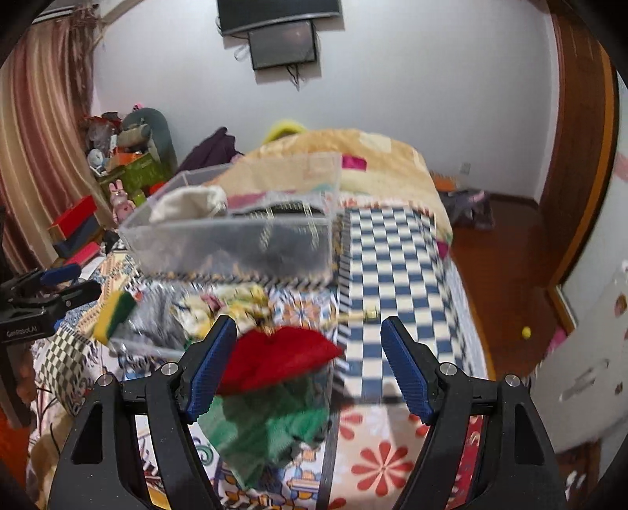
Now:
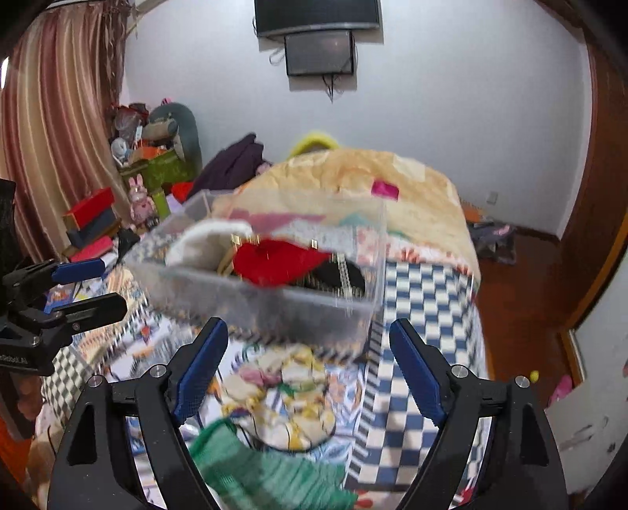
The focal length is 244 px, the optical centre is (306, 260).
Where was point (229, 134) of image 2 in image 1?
[201, 132]
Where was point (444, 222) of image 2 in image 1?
[412, 185]
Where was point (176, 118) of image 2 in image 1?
[148, 122]
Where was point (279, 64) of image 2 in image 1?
[244, 60]
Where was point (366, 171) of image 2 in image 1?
[334, 148]
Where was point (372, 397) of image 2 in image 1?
[346, 314]
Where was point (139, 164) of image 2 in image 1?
[117, 171]
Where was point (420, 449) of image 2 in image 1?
hidden
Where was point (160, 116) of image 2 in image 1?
[133, 122]
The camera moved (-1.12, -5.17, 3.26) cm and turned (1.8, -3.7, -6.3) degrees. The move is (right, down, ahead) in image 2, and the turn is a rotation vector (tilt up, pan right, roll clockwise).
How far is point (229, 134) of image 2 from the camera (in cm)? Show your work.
Match in image 1: (201, 132)
Lens distortion: too large to triangulate
Estimated depth ≈ 151.2 cm
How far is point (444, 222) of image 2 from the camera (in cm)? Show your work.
Match in image 1: (412, 185)
Lens distortion: too large to triangulate
Estimated depth ≈ 58.8 cm
